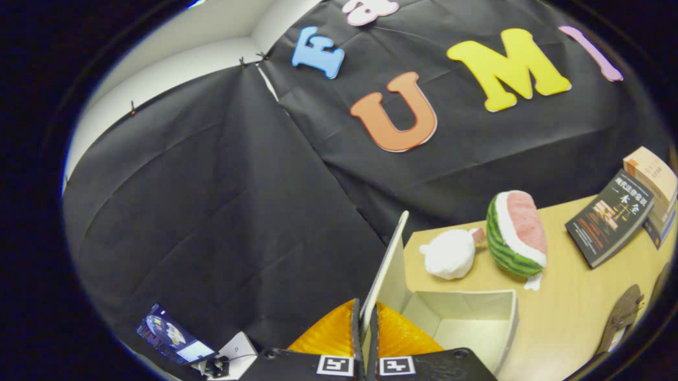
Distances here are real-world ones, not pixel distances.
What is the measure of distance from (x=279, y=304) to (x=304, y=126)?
968 millimetres

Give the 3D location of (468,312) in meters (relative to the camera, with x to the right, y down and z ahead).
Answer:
(0.250, 0.279, 0.284)

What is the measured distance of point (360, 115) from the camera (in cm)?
82.6

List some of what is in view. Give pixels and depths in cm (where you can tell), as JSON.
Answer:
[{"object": "dark shoe", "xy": [620, 317]}, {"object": "white storage box", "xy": [471, 323], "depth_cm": 28.6}, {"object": "wooden table", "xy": [568, 307]}]

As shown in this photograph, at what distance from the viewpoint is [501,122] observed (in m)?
0.489

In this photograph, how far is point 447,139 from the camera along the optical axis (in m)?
0.649

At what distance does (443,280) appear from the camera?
1.622ft

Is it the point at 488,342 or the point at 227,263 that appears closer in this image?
the point at 488,342

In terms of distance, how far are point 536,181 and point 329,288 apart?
1.015m

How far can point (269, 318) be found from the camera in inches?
28.54

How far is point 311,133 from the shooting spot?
0.997 meters

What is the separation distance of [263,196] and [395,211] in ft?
1.975

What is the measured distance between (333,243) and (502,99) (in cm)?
96.7

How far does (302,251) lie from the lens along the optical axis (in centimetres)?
87.3

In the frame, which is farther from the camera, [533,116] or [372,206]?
[372,206]

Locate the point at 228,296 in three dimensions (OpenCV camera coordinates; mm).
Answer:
(-505, 495, 685)

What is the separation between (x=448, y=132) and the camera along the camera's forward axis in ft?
2.086

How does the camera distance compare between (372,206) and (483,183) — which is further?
(372,206)
